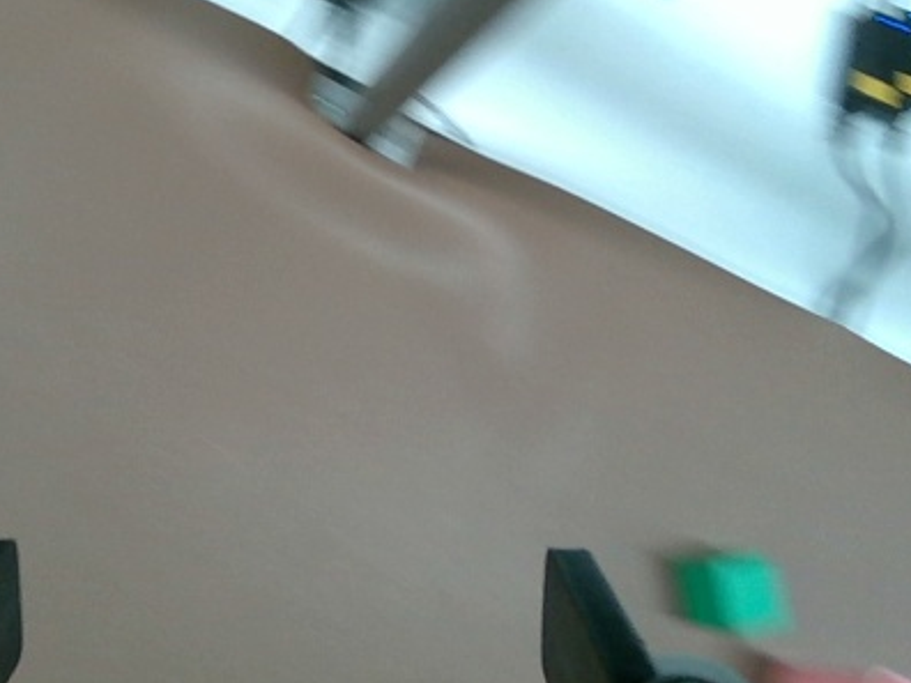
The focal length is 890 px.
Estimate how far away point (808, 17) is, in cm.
88.4
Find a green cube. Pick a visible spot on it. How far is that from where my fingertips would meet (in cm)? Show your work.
Where the fingertips would meet: at (282, 597), depth ≈ 16.4 cm
Green cube: at (732, 594), depth ≈ 65.5 cm
Forward = object depth − fingertip depth = 65.5 − 16.4 = 49.1 cm
Right of the fingertips ≈ 30.2 cm
Down from the fingertips ≈ 18.5 cm
Straight-line distance = √(forward² + right² + down²) = √(49.1² + 30.2² + 18.5²) = 60.5 cm
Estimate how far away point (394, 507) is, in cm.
63.8
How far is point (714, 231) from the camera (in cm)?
79.0
